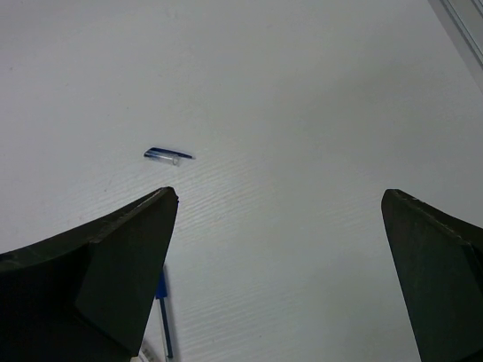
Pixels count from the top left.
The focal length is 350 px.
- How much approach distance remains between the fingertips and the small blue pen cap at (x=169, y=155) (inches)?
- Roughly 6 inches.
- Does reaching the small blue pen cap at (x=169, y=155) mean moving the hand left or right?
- Pretty sure it's left.
